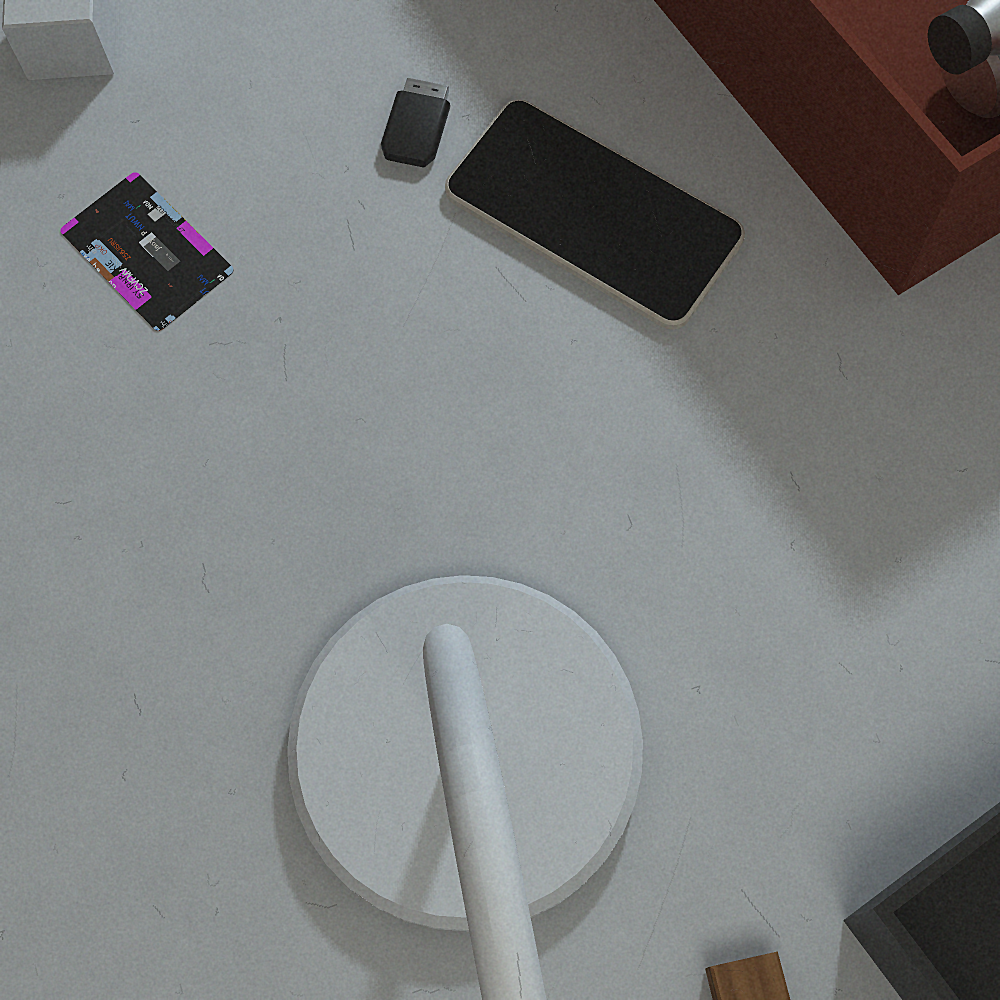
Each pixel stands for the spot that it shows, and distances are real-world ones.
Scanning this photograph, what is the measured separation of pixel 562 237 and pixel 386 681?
0.850ft

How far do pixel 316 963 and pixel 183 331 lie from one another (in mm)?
331

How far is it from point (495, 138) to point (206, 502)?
255 mm

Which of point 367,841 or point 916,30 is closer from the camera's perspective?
point 367,841

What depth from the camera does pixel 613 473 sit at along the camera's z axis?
768mm

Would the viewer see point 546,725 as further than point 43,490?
No

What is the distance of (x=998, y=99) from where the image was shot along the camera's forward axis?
80.0 centimetres

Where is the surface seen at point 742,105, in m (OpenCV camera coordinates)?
(0.135, -0.220, 0.841)

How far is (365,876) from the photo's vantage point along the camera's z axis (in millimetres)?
684

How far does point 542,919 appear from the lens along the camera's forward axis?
0.694m

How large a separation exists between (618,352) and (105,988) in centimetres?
39.9

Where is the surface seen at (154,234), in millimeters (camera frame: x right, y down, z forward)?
(-188, -144, 818)

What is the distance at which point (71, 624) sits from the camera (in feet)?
2.444

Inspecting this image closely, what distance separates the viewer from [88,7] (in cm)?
81.2

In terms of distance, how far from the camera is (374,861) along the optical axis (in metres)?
0.686

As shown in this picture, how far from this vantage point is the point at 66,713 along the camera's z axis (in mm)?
730

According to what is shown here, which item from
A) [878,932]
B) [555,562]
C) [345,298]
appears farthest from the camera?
[345,298]
